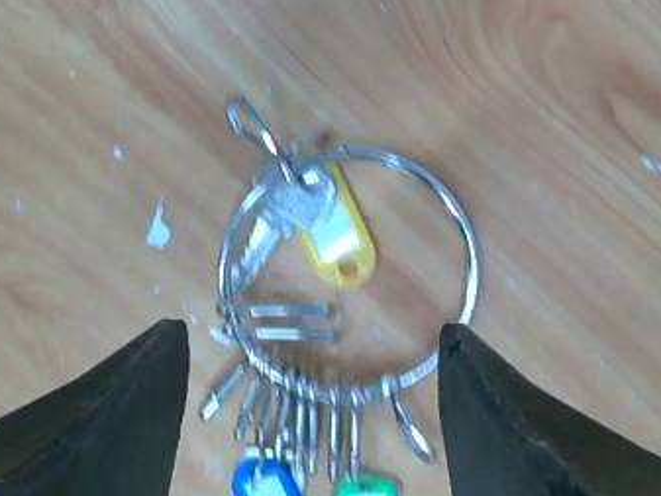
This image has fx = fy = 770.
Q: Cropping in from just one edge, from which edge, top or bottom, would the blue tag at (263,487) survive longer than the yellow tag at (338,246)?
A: top
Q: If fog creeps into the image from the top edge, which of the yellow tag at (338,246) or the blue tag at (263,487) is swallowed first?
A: the yellow tag
